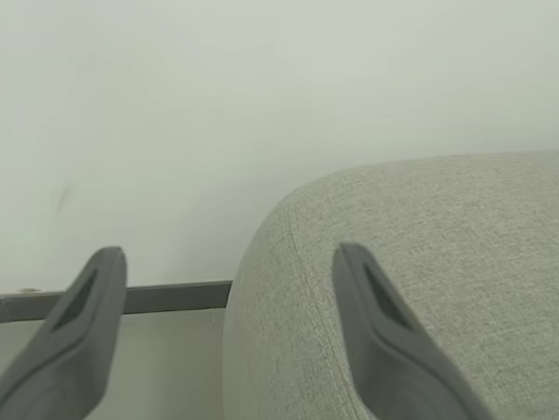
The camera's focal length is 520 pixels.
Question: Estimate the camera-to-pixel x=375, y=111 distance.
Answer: 681 mm

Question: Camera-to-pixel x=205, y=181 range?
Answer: 683 mm

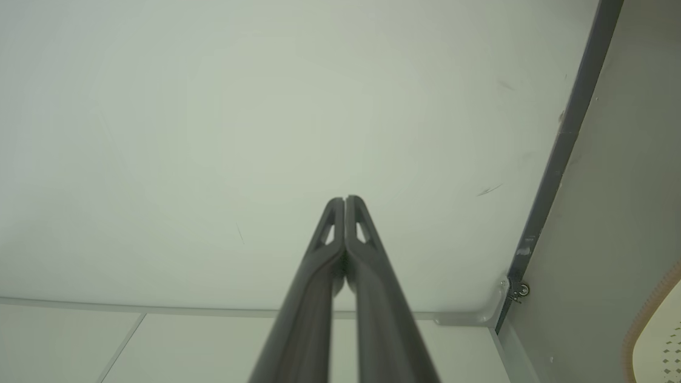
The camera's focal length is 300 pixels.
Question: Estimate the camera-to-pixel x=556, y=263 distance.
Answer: 826 mm

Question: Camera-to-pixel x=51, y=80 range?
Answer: 675 mm

